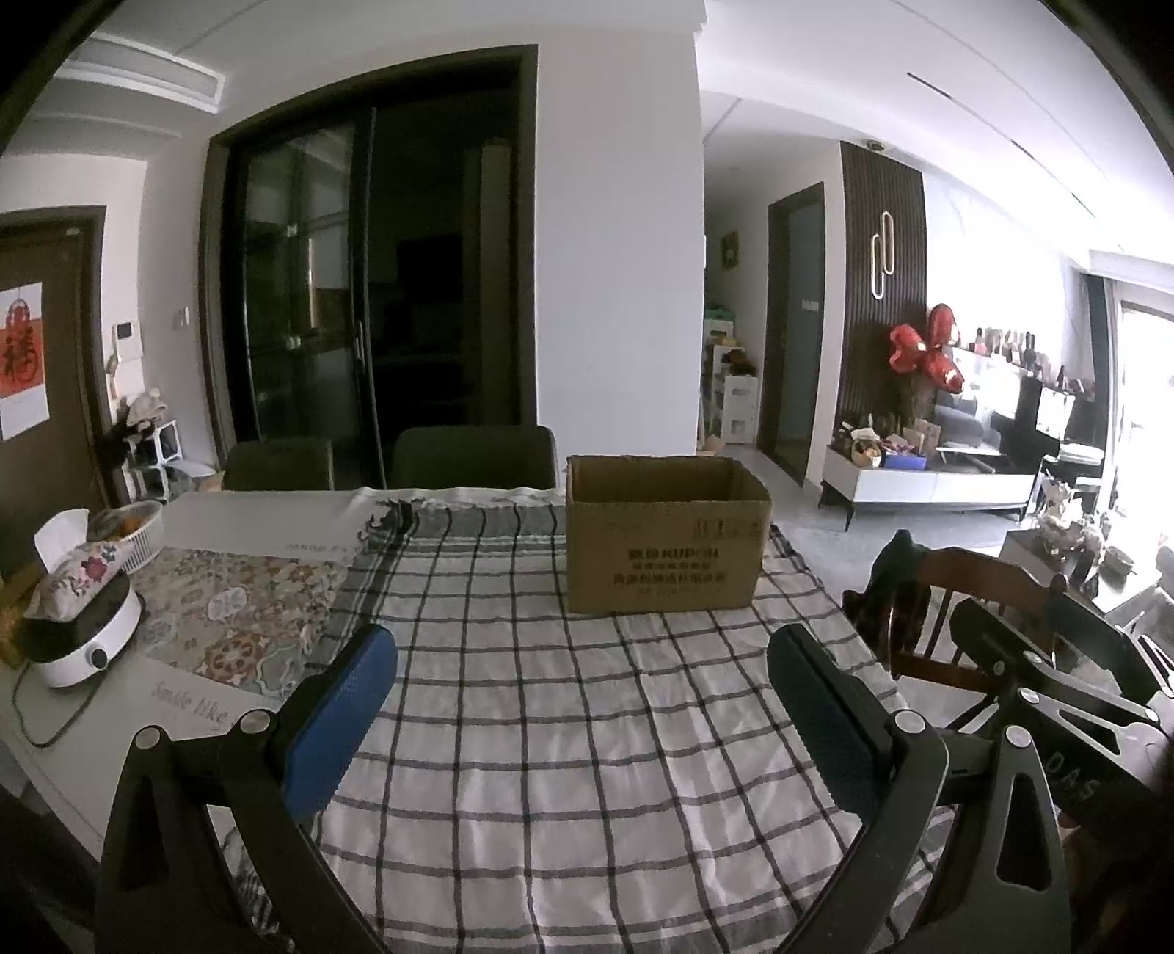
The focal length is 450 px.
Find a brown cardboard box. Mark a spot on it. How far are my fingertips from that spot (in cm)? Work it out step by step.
Where the fingertips would meet: at (581, 616), depth ~ 13.1 cm
Brown cardboard box: at (663, 545), depth ~ 48.8 cm
Forward = object depth - fingertip depth = 48.8 - 13.1 = 35.7 cm
Right of the fingertips ~ 9.0 cm
Down from the fingertips ~ 1.6 cm
Total distance = sqrt(forward**2 + right**2 + down**2) = sqrt(35.7**2 + 9.0**2 + 1.6**2) = 36.9 cm
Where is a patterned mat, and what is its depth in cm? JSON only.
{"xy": [235, 609], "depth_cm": 49.2}
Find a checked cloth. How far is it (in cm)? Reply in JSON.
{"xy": [580, 734], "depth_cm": 36.5}
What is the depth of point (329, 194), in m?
1.313
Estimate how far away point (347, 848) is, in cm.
23.2
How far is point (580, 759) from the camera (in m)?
0.339
